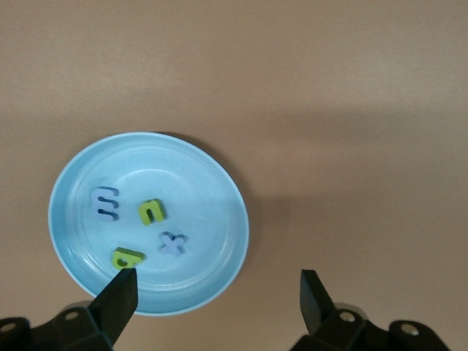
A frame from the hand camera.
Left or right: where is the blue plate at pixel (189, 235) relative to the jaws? Left
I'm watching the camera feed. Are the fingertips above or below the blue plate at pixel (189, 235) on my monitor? Below
